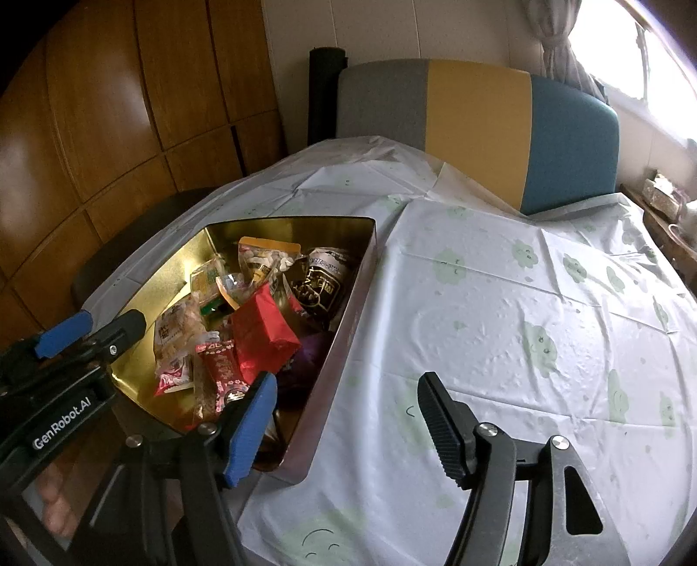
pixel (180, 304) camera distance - 24.8 cm.
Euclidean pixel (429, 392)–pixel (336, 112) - 115.4 cm.
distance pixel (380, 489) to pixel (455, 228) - 35.5 cm.
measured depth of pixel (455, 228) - 36.9 cm.
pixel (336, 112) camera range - 89.6 cm.
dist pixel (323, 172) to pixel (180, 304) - 45.2 cm.
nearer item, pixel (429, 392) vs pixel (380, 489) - Pixel (429, 392).
